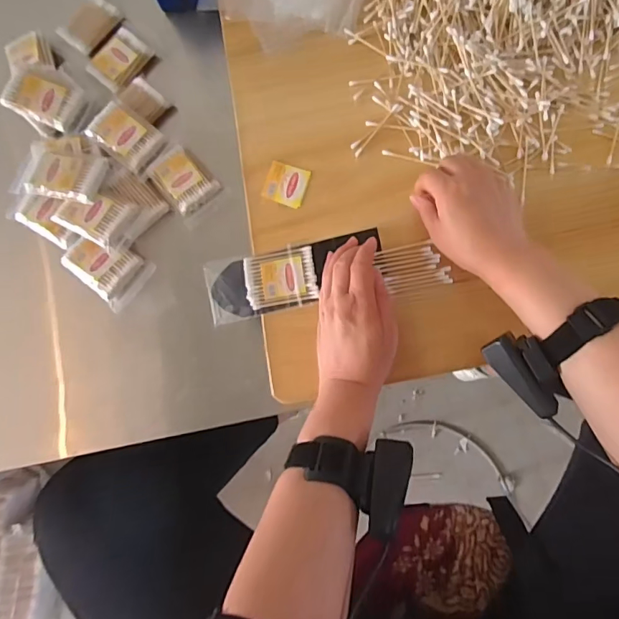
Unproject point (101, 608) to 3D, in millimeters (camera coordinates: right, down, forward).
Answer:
(-198, 289, 534)

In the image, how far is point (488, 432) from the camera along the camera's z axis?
915mm

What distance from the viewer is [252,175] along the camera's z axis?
50.2cm

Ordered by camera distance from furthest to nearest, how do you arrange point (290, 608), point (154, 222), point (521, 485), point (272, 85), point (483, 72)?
point (521, 485) > point (154, 222) > point (272, 85) > point (483, 72) > point (290, 608)

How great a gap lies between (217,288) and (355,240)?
15.1cm

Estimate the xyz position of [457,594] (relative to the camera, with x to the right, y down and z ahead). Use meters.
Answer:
(0.161, 0.300, 0.518)

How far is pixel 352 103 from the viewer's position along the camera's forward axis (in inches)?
19.04

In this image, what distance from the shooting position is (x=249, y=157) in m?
0.504

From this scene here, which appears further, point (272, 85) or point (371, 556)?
point (371, 556)

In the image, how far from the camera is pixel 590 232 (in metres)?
0.453

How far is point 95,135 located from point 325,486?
46.6 cm

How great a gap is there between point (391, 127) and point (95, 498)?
0.509 meters

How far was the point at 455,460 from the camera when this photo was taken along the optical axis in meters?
0.920

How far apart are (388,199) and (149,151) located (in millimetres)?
291

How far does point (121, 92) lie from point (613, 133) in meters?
0.571

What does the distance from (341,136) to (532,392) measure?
0.322 metres

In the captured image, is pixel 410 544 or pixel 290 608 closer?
pixel 290 608

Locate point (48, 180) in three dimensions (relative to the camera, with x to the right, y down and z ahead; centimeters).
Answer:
(-28.6, -14.8, 54.5)

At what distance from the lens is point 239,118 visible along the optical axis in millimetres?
512

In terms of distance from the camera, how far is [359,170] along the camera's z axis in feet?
1.580

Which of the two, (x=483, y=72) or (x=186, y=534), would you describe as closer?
(x=483, y=72)

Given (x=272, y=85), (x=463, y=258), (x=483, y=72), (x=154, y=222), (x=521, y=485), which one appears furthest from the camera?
(x=521, y=485)

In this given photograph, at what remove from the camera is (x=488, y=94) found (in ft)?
1.476
